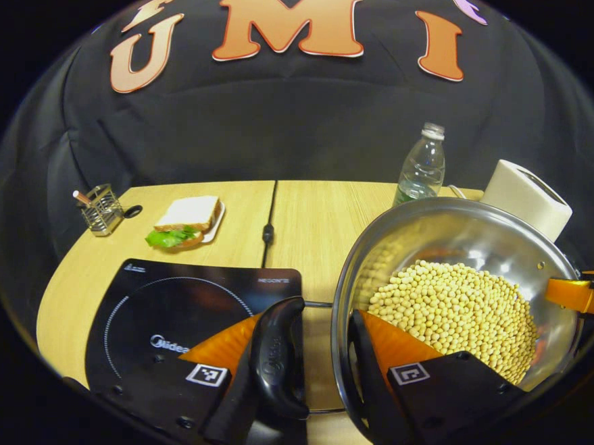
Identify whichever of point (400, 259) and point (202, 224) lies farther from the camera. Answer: Point (202, 224) is further.
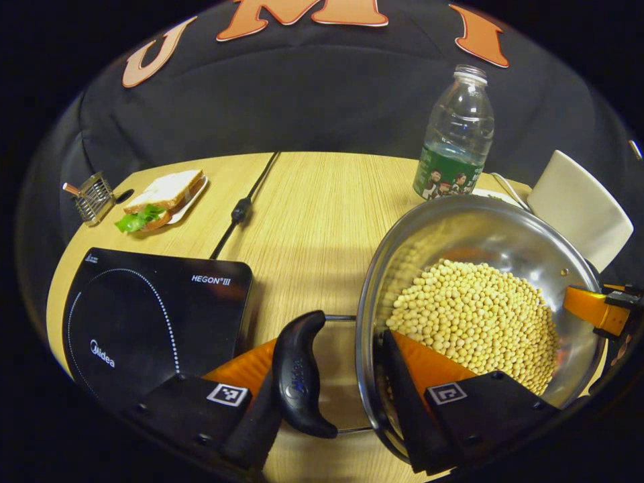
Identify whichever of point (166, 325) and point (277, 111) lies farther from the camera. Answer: Point (277, 111) is further.
